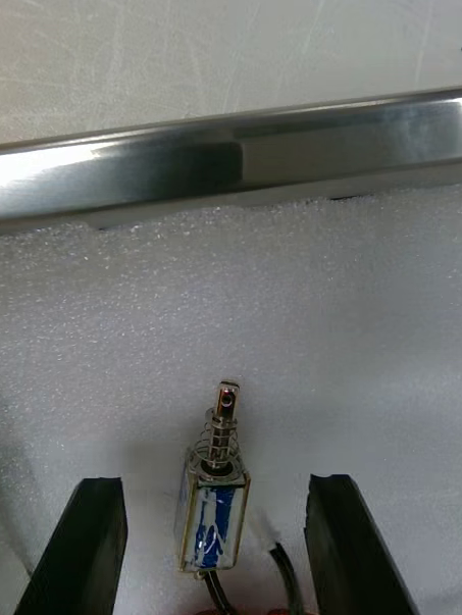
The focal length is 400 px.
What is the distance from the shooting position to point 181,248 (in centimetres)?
9.7

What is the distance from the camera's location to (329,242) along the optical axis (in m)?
0.102

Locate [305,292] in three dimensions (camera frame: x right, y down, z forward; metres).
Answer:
(0.019, -0.004, 0.105)

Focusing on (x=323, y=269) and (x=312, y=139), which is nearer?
(x=312, y=139)

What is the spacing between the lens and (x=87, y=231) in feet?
0.305

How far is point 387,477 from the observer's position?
127 millimetres

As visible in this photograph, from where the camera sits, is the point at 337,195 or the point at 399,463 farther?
the point at 399,463

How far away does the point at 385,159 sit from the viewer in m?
0.072

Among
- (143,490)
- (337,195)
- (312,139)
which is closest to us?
(312,139)

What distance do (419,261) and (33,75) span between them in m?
0.103

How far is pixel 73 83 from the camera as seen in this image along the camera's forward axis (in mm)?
87

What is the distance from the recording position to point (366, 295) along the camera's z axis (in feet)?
0.352

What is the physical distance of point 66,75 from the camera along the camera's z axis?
8.6 centimetres

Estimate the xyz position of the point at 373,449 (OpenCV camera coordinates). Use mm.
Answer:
(43, 43, 123)

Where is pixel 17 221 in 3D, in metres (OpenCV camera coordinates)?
(-0.037, -0.015, 0.067)

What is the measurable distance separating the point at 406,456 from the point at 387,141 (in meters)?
0.097

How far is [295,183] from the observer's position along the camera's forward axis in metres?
0.071

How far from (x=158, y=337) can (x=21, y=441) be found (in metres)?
0.048

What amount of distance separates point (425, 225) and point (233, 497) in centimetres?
8.6

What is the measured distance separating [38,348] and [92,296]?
20mm

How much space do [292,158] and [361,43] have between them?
0.046 m

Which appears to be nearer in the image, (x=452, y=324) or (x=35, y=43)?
(x=35, y=43)

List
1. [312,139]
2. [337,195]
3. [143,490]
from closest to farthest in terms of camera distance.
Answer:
[312,139] < [337,195] < [143,490]
